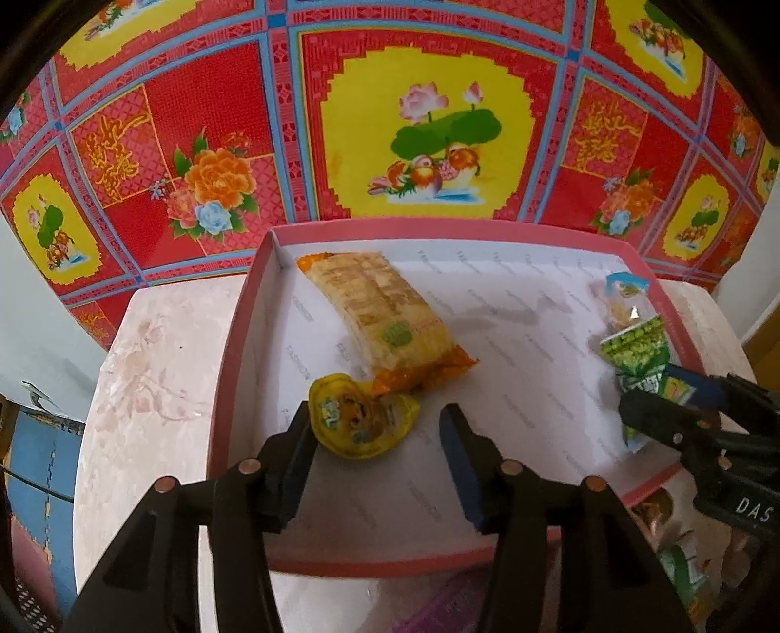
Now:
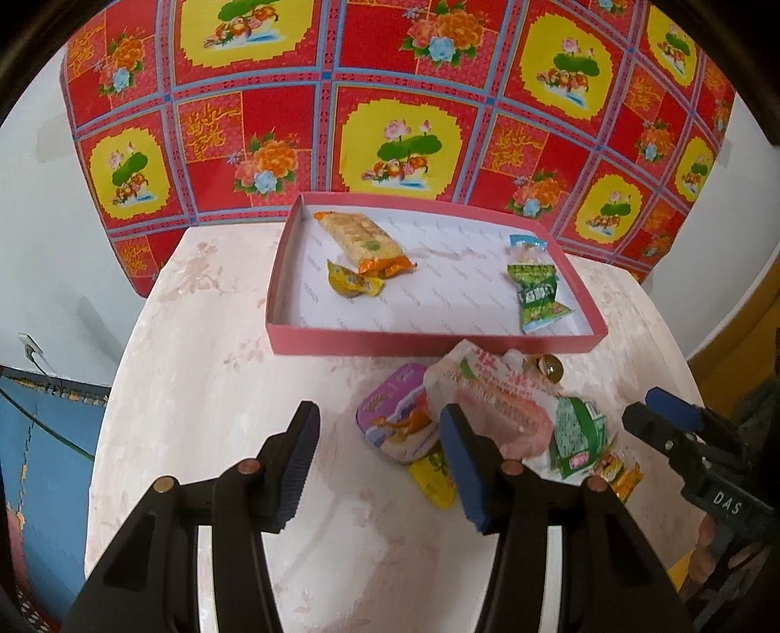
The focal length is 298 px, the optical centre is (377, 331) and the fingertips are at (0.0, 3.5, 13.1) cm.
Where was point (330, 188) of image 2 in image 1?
[318, 214]
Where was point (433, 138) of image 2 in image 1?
[486, 115]
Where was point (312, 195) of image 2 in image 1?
[289, 230]
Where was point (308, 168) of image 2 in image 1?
[275, 187]
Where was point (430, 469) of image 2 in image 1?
out of view
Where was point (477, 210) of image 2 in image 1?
[554, 231]
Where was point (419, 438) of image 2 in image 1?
out of view
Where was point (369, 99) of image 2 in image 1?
[363, 50]
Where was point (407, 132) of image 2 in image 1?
[442, 105]
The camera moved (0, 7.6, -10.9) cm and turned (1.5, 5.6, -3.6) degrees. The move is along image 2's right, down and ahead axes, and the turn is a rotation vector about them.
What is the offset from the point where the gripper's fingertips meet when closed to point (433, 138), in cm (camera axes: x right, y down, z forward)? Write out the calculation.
Same point in image 1: (486, 115)
Lens distortion: too large to triangulate
Depth by eye: about 23.5 cm
Right of the camera: about 5.3 cm
Down from the camera: about -18.2 cm
From the fingertips = (right, down, depth) - fingertips = (5.3, -18.2, 23.5) - (0.0, 3.5, 13.1) = (5.3, -21.7, 10.4) cm
Between the fingers? no
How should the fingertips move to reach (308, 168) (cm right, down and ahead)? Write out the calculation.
Same point in image 1: (275, 187)
Lens distortion: large, but it has little effect on this depth
Corrected for the turn = (275, 187) rotated by (-1.5, -5.6, 3.6) degrees = (252, 184)
Disparity in x = 252 - 308 = -56 px
Pixels from centre = 252 - 377 = -125 px
Depth = (focal length * move right - pixels from centre * move ahead) / disparity = (298 * 0 - (-125) * (-10.9)) / (-56) = (0 - 1362.5) / (-56) = -1362.5 / (-56) = 24.3 cm
Right of the camera: about -6.4 cm
Down from the camera: about -15.2 cm
From the fingertips = (right, down, depth) - fingertips = (-6.4, -15.2, 24.3) - (0.0, 3.5, 13.1) = (-6.4, -18.7, 11.2) cm
Between the fingers? no
